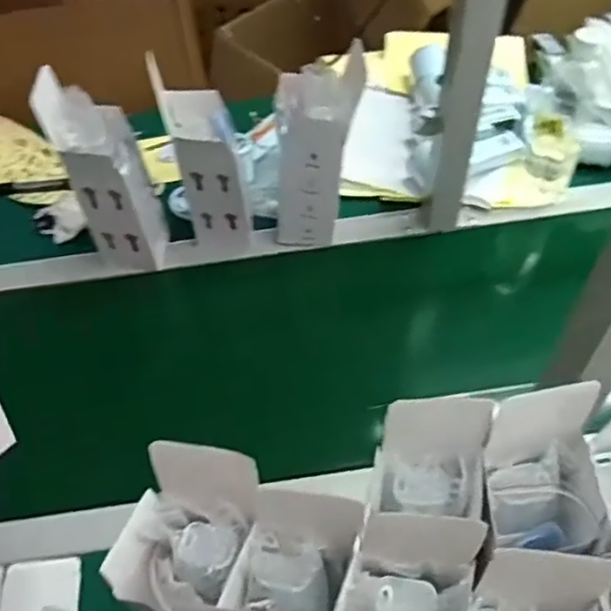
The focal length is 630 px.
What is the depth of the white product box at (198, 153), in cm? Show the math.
Endpoints: (151, 51), (210, 254)
Real span ≈ 24.5 cm
Apparent span = √((210 − 151)² + (254 − 51)²) = 211 px
Depth = focal length × real span ÷ apparent span = 630 × 24.5 ÷ 211 = 73.2 cm
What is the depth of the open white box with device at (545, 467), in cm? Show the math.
Endpoints: (546, 388), (546, 550)
Real span ≈ 11.6 cm
Apparent span = 550 − 388 = 162 px
Depth = focal length × real span ÷ apparent span = 630 × 11.6 ÷ 162 = 45.1 cm
